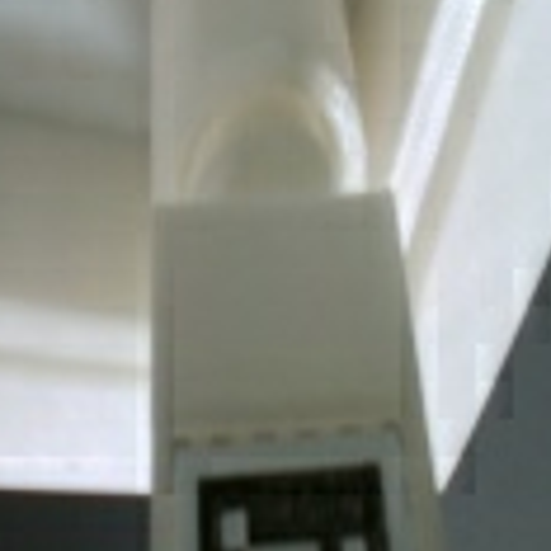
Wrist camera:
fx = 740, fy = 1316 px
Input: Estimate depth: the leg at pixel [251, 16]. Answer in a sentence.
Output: It's 10.4 centimeters away.
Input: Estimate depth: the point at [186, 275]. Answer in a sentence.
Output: It's 8.0 centimeters away.
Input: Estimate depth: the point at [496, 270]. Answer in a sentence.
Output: It's 12.5 centimeters away.
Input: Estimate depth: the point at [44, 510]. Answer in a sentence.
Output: It's 19.2 centimeters away.
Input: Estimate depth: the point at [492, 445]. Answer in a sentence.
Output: It's 20.1 centimeters away.
